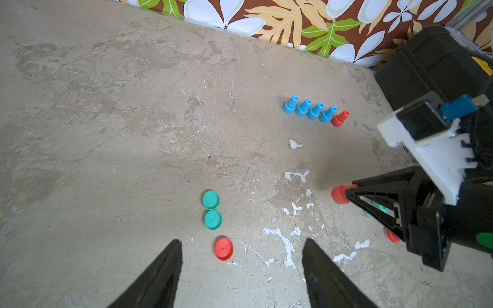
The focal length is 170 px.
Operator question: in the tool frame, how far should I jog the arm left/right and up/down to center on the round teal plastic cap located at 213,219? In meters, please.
0.046 metres to the left; 0.113 metres down
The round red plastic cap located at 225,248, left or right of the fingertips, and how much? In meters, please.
0.027 metres to the left
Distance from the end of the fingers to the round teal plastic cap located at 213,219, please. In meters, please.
0.174 metres
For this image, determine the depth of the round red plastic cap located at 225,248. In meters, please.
0.246 metres
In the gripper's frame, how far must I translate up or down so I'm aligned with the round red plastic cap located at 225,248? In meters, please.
0.138 metres down
